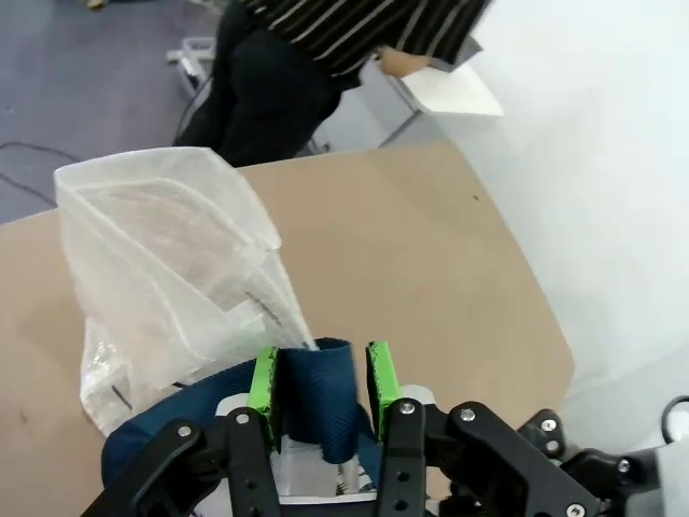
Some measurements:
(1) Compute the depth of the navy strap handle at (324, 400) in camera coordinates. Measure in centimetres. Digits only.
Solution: 13.3
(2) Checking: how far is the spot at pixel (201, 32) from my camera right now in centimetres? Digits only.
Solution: 190.9
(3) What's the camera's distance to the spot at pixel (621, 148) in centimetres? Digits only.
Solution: 104.1
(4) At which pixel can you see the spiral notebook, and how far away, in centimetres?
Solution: Not in the image.
